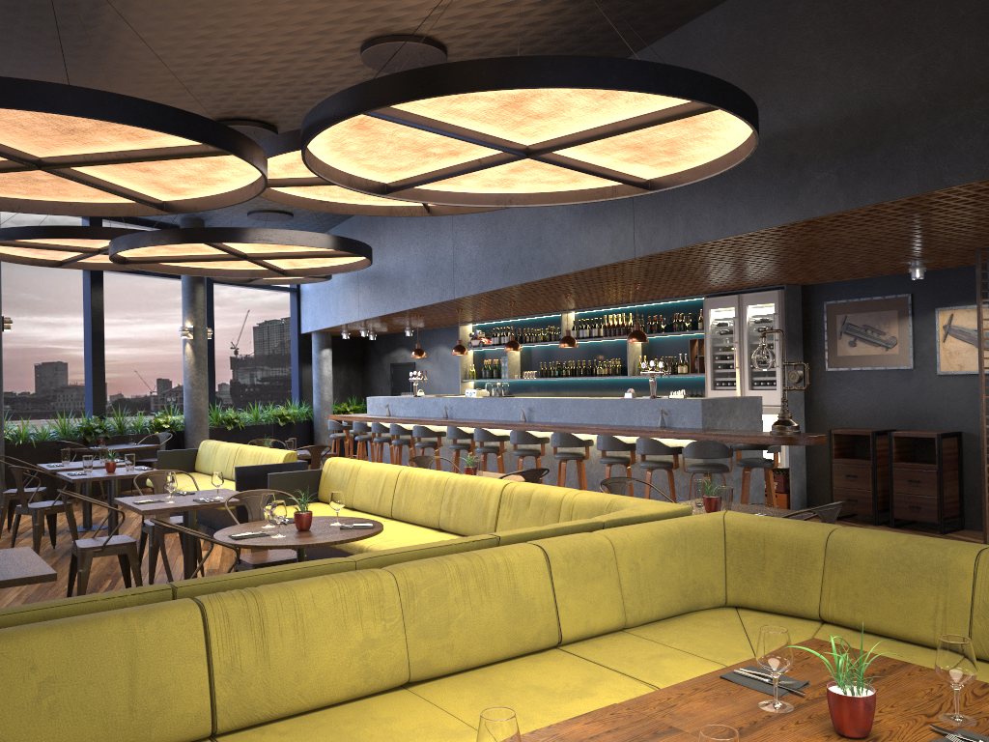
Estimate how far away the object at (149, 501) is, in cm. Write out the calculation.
Opposite edges: (132, 502), (166, 500)
True span ≈ 25.7 cm
Span in pixels = √((166 − 132)² + (502 − 500)²) = 34 px
Focal length ≈ 860 px
Depth = focal length × true span / span in pixels = 860 × 25.7 / 34 = 650.1 cm
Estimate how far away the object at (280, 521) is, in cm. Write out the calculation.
Opposite edges: (278, 499), (280, 537)
True span ≈ 22.3 cm
Span in pixels = √((280 − 278)² + (537 − 499)²) = 38 px
Depth = focal length × true span / span in pixels = 860 × 22.3 / 38 = 504.7 cm
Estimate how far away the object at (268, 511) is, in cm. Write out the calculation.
Opposite edges: (268, 491), (269, 527)
True span ≈ 22.1 cm
Span in pixels = √((269 − 268)² + (527 − 491)²) = 36 px
Depth = focal length × true span / span in pixels = 860 × 22.1 / 36 = 527.9 cm
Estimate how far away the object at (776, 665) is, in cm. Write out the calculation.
Opposite edges: (775, 624), (775, 712)
True span ≈ 23.3 cm
Span in pixels = 712 − 624 = 88 px
Depth = focal length × true span / span in pixels = 860 × 23.3 / 88 = 227.7 cm
